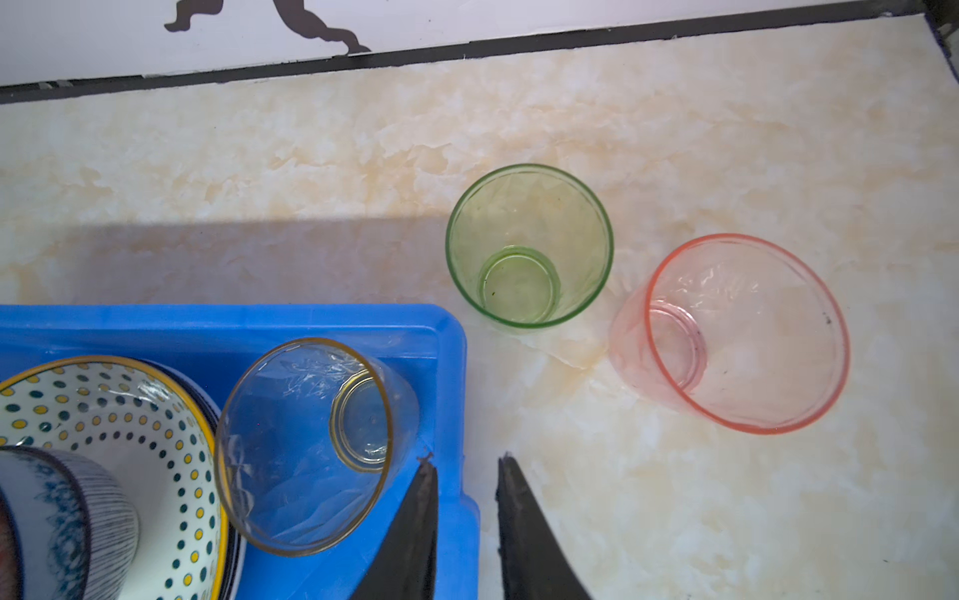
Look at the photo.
What's the distance between the gripper's fingertips and the translucent green cup? In m, please. Round it. Reply in plain English.
The gap is 0.19 m.
What's the distance between the gripper's fingertips and the blue plastic bin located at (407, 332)? In m, please. Round it. Reply in plain English.
The gap is 0.07 m.
